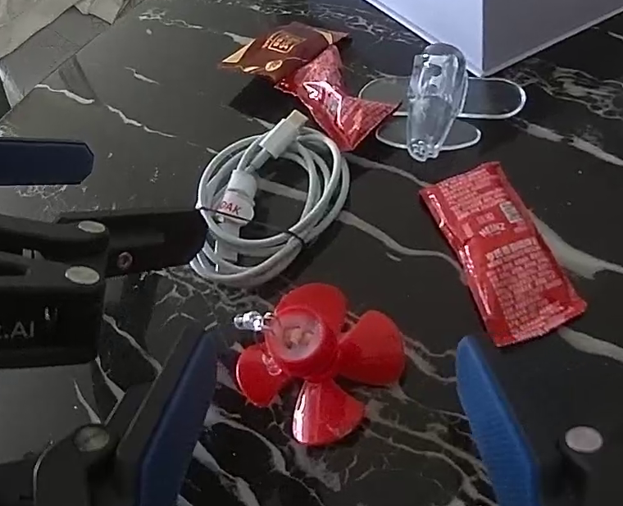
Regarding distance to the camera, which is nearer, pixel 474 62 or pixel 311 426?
pixel 311 426

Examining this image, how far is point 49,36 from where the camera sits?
2.553 feet

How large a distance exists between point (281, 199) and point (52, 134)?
0.566 feet

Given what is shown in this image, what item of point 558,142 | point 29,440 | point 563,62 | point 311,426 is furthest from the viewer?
point 563,62

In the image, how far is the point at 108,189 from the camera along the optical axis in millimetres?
237

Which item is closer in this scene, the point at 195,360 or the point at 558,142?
the point at 195,360

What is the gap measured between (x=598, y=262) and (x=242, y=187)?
0.139m

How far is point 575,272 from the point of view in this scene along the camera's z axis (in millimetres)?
162

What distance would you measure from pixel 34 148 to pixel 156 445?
0.140 m

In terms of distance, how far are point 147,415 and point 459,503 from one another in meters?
0.096

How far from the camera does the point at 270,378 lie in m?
0.158

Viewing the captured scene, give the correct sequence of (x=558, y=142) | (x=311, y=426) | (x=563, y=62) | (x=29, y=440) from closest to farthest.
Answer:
(x=311, y=426) < (x=29, y=440) < (x=558, y=142) < (x=563, y=62)

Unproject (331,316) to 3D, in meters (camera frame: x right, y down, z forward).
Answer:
(0.007, 0.021, 0.166)

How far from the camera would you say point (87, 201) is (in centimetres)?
23.5

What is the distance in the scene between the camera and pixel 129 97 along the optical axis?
11.01 inches

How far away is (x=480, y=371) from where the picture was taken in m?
0.102

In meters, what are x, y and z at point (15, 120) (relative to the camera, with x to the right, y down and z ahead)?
(-0.209, -0.087, 0.302)

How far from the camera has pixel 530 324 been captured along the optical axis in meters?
0.154

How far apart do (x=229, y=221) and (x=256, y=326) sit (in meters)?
0.044

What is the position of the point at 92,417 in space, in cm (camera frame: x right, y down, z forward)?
(-8.2, 6.3, 17.0)

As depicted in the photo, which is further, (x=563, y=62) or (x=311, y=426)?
(x=563, y=62)

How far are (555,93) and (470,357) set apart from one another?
0.534 ft

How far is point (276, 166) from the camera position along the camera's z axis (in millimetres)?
220
